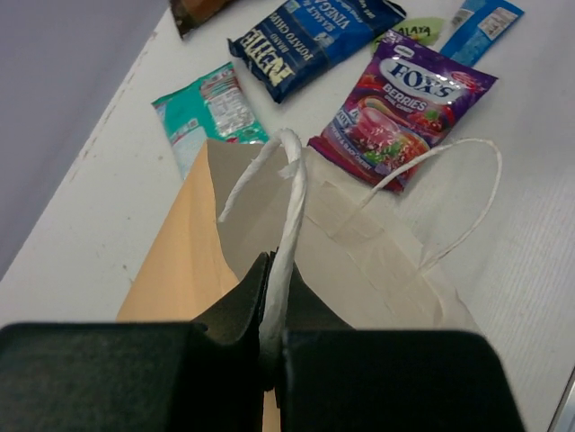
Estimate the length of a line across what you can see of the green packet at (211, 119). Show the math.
True size ≈ 12.0 cm
Edges: (169, 141), (247, 102)
Size in pixels = √((247 - 169)² + (141 - 102)²) = 87 px
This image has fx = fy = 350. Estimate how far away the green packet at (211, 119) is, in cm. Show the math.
Distance from the camera = focal length × true size / size in pixels = 350 × 12.0 / 87 = 48.3 cm
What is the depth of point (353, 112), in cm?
39.1
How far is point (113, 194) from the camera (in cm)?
52.6
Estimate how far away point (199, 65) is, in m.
0.542
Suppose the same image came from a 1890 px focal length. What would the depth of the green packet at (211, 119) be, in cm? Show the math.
Distance from the camera = focal length × true size / size in pixels = 1890 × 12.0 / 87 = 260.7 cm
